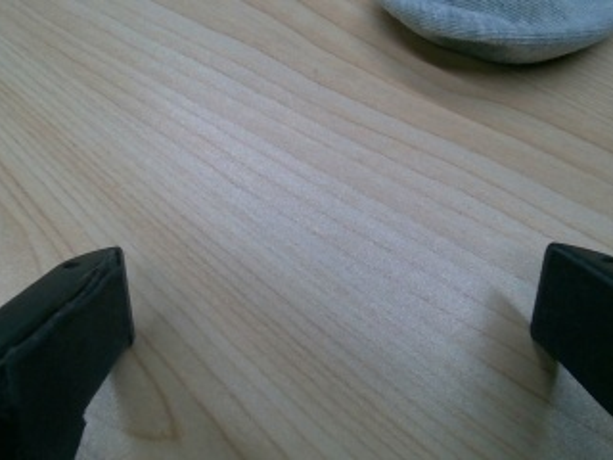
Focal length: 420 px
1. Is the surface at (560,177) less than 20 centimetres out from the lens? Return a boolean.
true
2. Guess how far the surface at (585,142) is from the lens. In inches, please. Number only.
4.9
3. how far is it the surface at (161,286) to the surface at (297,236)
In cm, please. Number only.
3.6
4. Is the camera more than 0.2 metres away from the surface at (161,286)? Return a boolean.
false
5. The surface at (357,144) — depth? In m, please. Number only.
0.121
